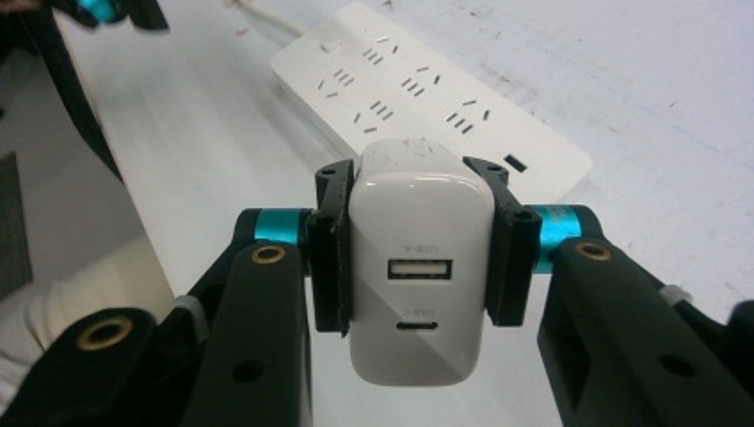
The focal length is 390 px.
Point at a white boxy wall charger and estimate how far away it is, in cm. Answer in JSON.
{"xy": [422, 200], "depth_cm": 8.9}
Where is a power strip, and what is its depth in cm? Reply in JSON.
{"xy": [377, 89], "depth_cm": 24.3}
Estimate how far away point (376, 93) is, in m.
0.242
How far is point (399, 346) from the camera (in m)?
0.100
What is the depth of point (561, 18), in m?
0.279
